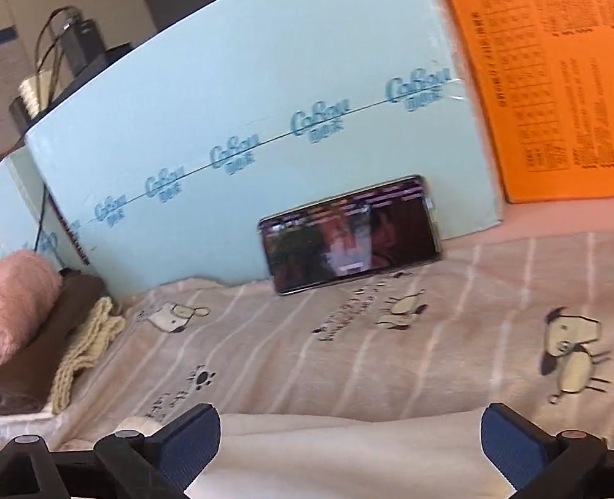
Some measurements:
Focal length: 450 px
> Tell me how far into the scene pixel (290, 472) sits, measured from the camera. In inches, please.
Approximately 8.3 inches
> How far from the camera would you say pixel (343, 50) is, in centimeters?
Approximately 34.5 centimeters
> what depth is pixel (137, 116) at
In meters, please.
Approximately 0.419 meters
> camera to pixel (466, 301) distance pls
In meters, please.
Approximately 0.304 meters
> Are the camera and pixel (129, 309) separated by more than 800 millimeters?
No
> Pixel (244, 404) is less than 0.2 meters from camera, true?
No
